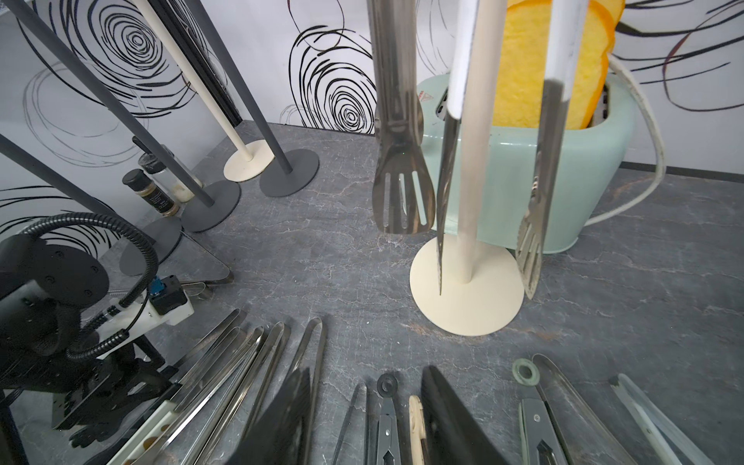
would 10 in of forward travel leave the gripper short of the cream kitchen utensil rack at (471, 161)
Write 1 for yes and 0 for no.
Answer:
0
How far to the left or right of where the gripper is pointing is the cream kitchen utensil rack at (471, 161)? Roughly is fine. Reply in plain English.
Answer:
In the left-right direction, the cream kitchen utensil rack at (471, 161) is displaced from the claw by 3 in right.
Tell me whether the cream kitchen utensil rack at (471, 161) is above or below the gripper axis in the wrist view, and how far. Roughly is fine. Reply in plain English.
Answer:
In the wrist camera image, the vertical offset of the cream kitchen utensil rack at (471, 161) from the gripper's pointing line is 2 in up.
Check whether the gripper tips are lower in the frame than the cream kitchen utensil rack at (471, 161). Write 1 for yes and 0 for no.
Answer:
1.
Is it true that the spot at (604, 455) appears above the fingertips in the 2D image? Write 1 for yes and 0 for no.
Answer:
0.
